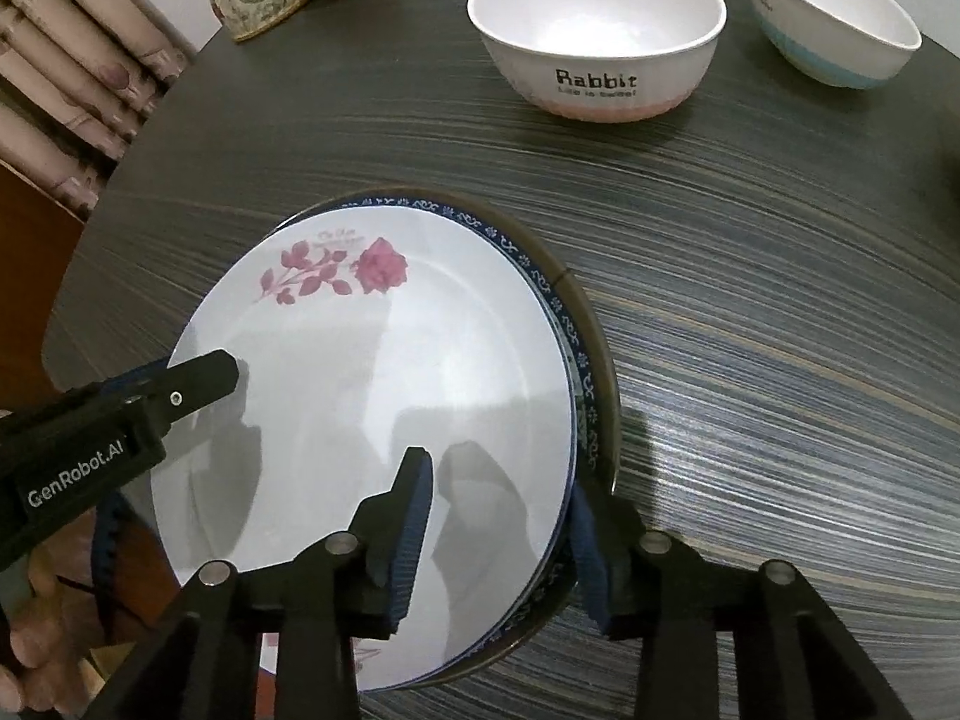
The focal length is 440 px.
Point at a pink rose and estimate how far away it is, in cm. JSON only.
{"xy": [381, 267], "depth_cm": 13.8}
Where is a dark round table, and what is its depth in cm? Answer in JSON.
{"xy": [810, 364], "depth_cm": 13.8}
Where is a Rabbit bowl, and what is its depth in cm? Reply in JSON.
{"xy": [597, 40], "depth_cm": 18.7}
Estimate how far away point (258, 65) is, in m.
0.287
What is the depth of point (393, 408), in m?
0.135
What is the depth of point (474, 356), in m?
0.126
